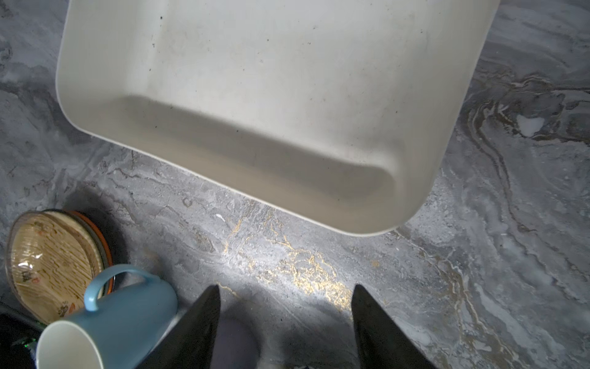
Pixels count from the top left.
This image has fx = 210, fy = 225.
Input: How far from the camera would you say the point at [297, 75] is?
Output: Around 23.4 centimeters.
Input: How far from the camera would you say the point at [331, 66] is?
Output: Around 22.6 centimeters.
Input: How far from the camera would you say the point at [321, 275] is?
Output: Around 23.7 centimeters.
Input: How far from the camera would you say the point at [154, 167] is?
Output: Around 28.3 centimeters.
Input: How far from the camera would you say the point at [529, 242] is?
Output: Around 19.3 centimeters.
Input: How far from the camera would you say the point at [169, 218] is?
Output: Around 28.1 centimeters.
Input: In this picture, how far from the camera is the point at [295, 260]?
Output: Approximately 24.4 centimeters.
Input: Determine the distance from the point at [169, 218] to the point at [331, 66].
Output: Best guess: 27.1 centimeters.
